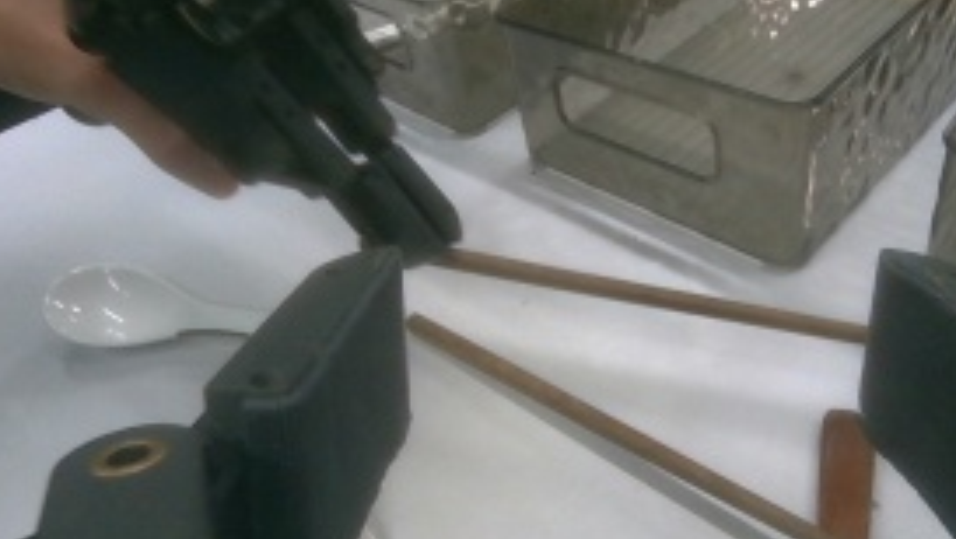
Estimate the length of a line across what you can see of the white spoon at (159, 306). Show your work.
True span ≈ 8.0 cm
Endpoints: (43, 306), (229, 306)
Span in the image = 229 − 43 = 186 px
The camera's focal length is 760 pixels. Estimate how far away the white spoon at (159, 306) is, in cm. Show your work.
Depth = focal length × true span / span in the image = 760 × 8.0 / 186 = 32.7 cm
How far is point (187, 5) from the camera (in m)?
0.20
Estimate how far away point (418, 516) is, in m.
0.24
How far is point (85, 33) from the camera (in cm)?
19.4
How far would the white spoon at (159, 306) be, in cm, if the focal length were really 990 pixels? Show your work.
Depth = focal length × true span / span in the image = 990 × 8.0 / 186 = 42.6 cm
